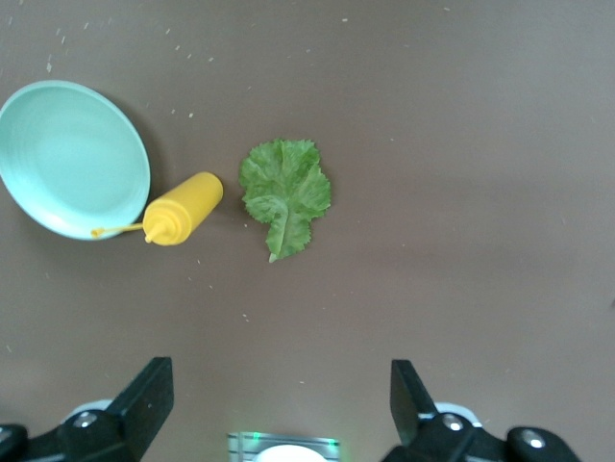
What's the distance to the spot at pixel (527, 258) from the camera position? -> I'd estimate 51.5cm.
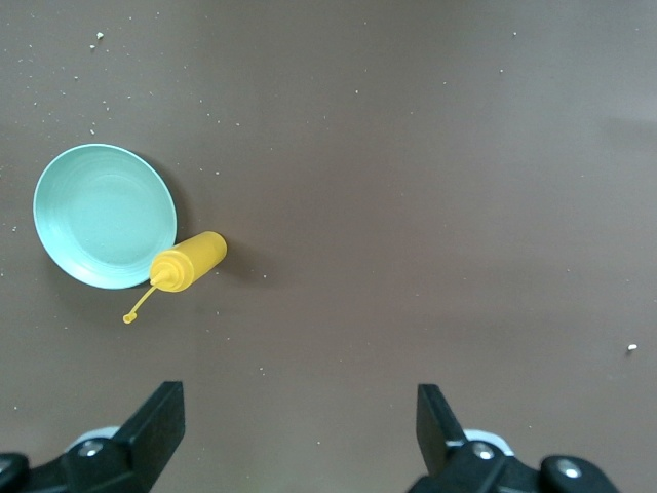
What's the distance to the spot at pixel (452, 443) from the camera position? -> I'd estimate 11.3cm.
